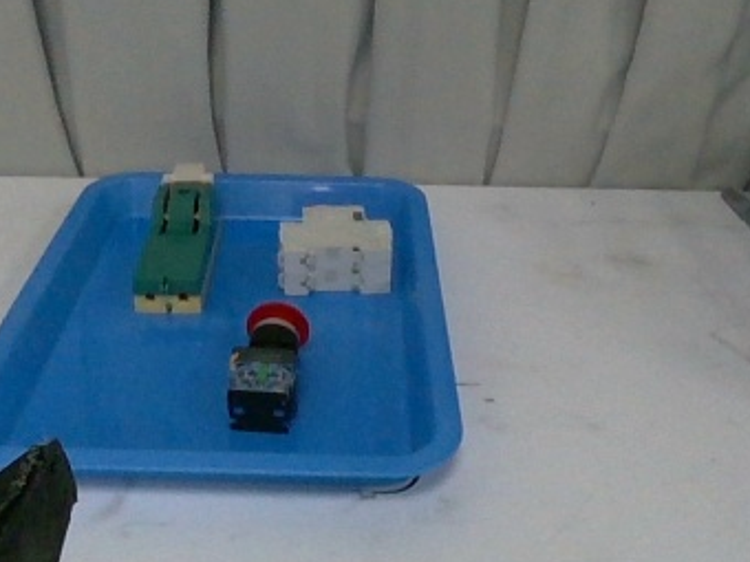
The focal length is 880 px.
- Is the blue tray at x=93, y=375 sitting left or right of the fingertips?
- Left
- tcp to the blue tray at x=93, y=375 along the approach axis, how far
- 343mm
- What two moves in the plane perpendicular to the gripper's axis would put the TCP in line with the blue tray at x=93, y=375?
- 151mm left, 246mm down
